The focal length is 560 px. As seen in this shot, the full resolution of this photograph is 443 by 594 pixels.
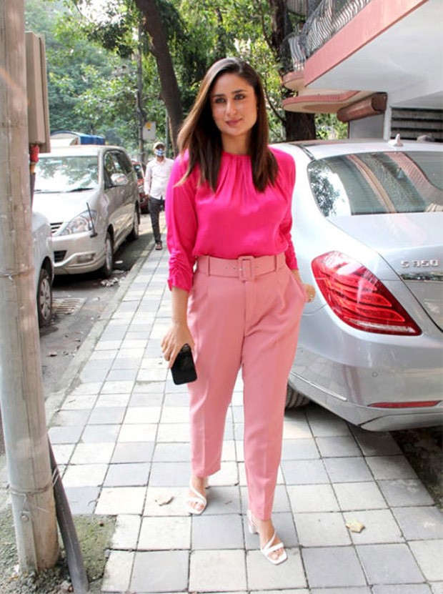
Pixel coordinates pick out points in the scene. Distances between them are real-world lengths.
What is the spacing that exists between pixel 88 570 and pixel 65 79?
26.3m

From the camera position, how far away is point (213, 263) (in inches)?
85.7

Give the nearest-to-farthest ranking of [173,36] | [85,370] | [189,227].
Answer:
[189,227]
[85,370]
[173,36]

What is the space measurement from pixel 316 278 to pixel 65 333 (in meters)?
3.72

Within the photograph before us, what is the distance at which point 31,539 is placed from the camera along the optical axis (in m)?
2.15

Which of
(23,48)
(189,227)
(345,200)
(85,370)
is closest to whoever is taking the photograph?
(23,48)

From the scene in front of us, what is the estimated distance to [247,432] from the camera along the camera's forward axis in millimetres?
2322

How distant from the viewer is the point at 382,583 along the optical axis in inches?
85.8

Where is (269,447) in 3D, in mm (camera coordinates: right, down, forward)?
(193, 614, 2297)

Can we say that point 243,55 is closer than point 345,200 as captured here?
No

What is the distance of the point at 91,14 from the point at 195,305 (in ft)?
49.5

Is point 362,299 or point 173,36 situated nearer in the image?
point 362,299

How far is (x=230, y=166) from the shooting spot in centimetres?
215

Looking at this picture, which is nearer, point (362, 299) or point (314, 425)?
point (362, 299)

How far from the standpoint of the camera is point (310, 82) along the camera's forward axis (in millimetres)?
9930

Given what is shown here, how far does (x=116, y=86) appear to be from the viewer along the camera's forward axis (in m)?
21.4

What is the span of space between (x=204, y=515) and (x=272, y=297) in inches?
43.4

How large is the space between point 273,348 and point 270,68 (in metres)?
13.6

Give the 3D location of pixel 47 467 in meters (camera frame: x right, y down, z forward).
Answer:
(-0.66, 0.65, 2.14)

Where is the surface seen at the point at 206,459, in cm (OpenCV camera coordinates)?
(-7, 73, 253)

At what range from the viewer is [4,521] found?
257cm

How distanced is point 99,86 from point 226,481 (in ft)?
72.7

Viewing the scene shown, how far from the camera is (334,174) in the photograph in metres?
3.34
